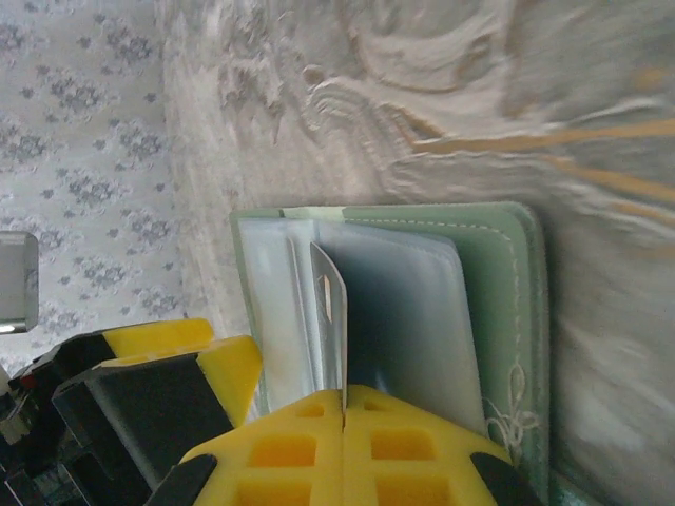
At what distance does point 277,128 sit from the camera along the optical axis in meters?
0.16

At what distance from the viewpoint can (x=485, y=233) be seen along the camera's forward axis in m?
0.07

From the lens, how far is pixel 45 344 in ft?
1.82

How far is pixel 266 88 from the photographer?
0.16 m

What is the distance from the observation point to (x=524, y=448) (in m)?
0.07

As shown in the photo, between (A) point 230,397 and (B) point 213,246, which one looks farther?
(B) point 213,246

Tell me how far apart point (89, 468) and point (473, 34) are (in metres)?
0.17

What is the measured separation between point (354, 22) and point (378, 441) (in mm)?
93

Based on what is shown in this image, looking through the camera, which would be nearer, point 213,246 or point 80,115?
point 213,246

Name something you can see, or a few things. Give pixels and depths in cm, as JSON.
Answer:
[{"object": "thin leaf", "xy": [329, 302], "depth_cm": 11.9}]

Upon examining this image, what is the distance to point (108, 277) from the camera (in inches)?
22.33

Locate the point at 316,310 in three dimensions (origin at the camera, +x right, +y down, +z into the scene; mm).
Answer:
(-7, 19, 136)

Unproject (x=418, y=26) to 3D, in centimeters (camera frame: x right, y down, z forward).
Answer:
(1.5, -4.4, 7.9)

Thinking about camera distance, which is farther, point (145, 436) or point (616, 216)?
point (145, 436)

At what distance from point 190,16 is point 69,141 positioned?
0.32 m

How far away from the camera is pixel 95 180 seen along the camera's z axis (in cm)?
52.5

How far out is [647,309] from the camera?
5.0 cm

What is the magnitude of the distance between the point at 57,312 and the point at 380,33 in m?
0.61
